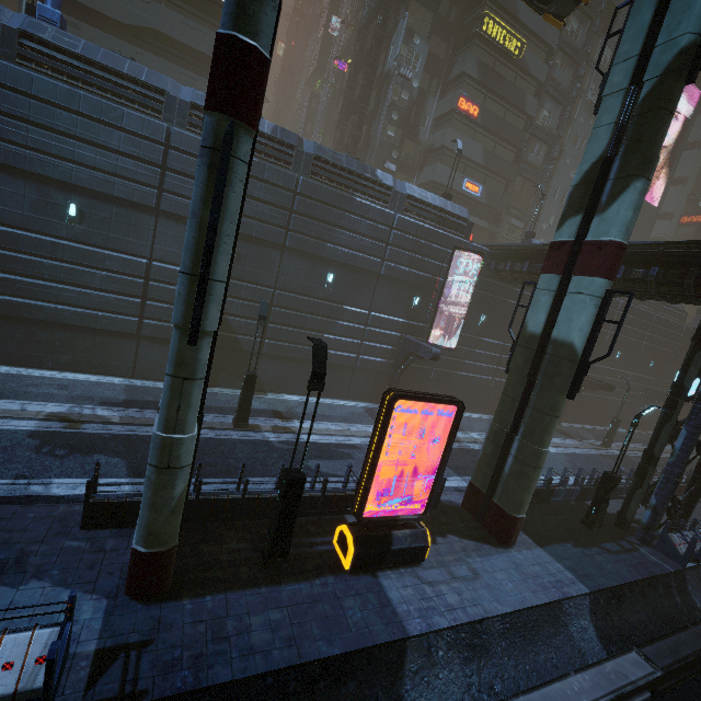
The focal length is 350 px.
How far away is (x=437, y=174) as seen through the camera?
31.5m

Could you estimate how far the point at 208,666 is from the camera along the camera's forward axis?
6238mm

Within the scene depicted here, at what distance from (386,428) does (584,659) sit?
27.7ft

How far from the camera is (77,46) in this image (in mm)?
14211

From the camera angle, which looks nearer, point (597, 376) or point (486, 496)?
point (486, 496)

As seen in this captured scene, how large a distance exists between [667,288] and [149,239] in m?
23.2

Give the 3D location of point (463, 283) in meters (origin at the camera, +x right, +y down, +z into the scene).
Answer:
(7.73, -4.59, 23.89)

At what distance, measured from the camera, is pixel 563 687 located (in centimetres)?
791

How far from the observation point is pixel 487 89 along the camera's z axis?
3156cm

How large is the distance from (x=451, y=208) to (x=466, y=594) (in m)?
21.0

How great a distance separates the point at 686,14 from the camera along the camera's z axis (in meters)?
9.27

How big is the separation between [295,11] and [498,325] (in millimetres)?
66052

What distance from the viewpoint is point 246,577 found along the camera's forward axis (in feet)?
26.8

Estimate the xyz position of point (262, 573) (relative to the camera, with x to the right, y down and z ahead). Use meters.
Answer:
(-2.11, 5.34, 8.40)

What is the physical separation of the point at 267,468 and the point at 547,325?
10784mm

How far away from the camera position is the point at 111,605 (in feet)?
22.4

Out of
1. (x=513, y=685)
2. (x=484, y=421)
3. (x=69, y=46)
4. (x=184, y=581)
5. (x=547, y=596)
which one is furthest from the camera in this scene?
(x=484, y=421)

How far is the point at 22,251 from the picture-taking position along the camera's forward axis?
1466 centimetres

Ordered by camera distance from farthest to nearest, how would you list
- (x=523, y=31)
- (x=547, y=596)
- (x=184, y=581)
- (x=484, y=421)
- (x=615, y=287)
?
(x=523, y=31), (x=484, y=421), (x=615, y=287), (x=547, y=596), (x=184, y=581)

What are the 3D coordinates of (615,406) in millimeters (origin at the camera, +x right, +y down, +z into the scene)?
(26768, 5708, 35469)

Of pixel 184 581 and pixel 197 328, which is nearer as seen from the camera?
pixel 197 328

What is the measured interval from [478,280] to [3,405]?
25212 millimetres

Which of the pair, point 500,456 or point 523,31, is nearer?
point 500,456
